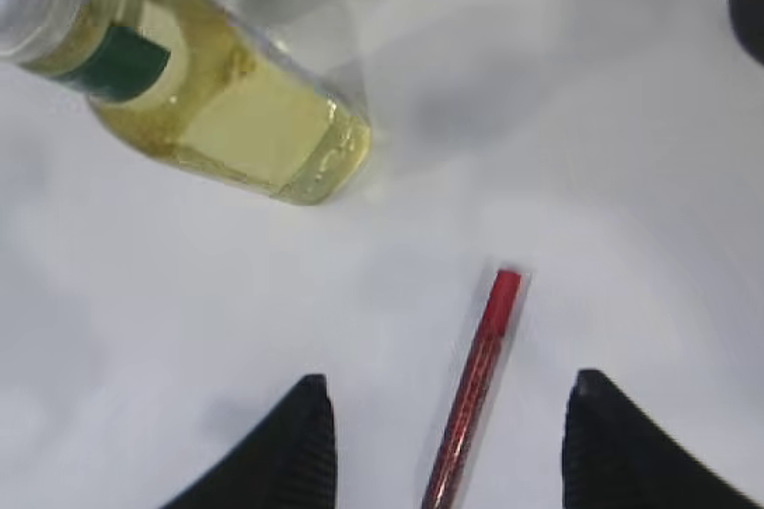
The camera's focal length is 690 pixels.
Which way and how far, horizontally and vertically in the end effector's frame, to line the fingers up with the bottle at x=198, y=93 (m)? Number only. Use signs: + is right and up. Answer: [-0.085, 0.021]
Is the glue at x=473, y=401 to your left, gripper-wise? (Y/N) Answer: N
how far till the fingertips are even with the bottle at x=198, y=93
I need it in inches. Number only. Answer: 5.9
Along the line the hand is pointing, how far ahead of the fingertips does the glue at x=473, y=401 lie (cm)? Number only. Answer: 16.9
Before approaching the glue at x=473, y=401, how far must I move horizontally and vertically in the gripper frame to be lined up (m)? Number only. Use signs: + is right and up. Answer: [0.016, -0.130]
